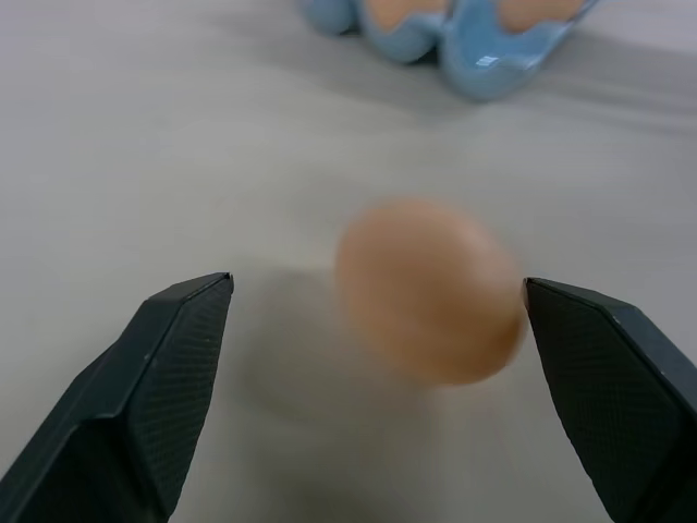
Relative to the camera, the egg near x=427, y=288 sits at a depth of 9 centimeters.
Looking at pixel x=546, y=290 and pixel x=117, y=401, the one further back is pixel x=546, y=290.
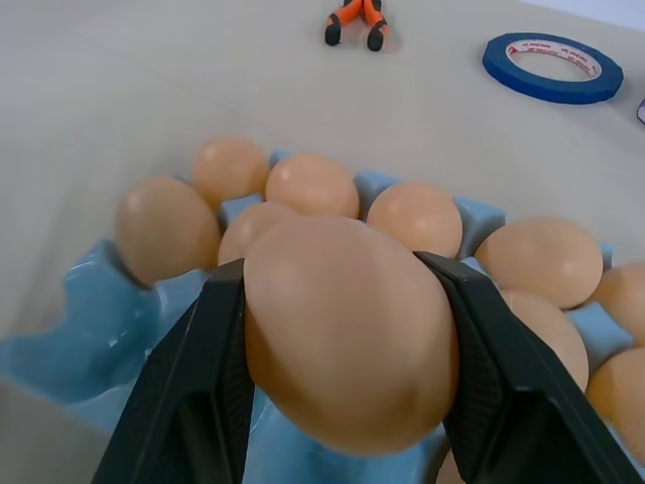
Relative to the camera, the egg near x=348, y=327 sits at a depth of 7 centimeters.
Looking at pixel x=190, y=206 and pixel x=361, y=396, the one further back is pixel x=190, y=206.
